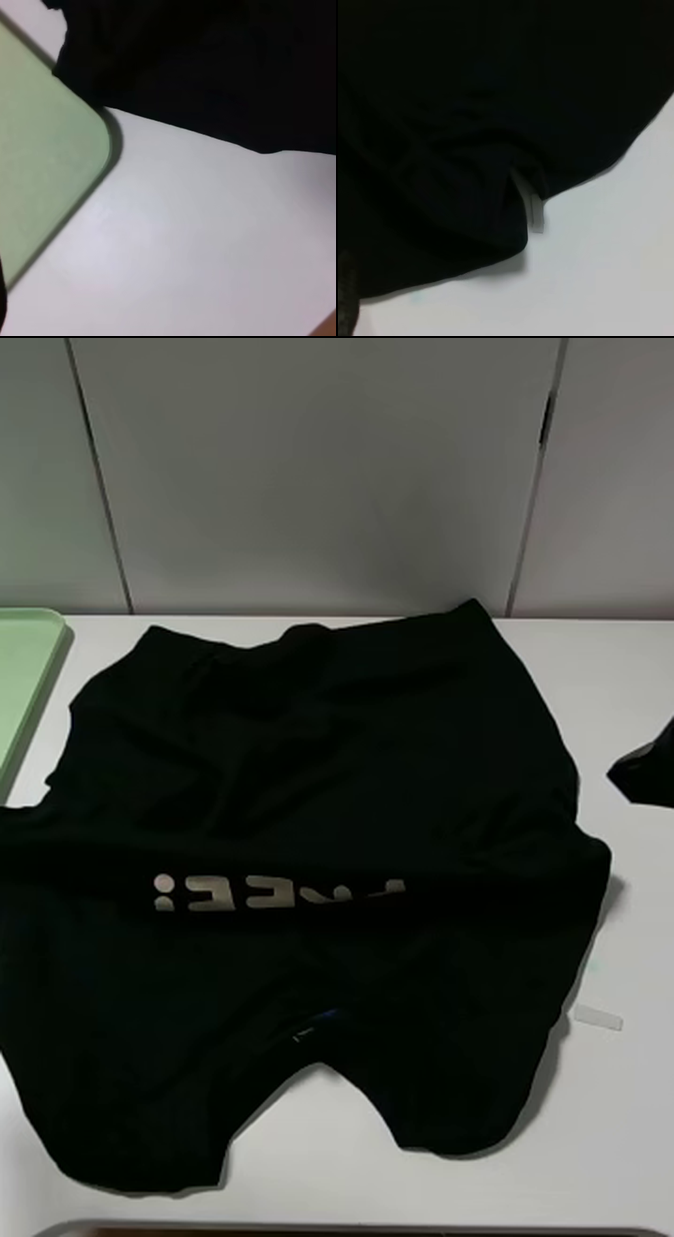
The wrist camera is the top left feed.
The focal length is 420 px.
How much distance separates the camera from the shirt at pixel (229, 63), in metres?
The shirt at pixel (229, 63) sits 0.339 metres from the camera.
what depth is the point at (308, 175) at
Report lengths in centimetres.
From the viewpoint of this photo, the point at (308, 175) is 33.8 centimetres away.
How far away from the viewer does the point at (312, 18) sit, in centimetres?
The point at (312, 18) lies at roughly 32.3 centimetres from the camera.
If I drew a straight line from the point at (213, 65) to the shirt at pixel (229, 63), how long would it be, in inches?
distance from the point at (213, 65) to the shirt at pixel (229, 63) is roughly 0.5 inches
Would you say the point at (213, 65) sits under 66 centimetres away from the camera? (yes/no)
yes
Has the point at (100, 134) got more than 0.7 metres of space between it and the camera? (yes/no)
no
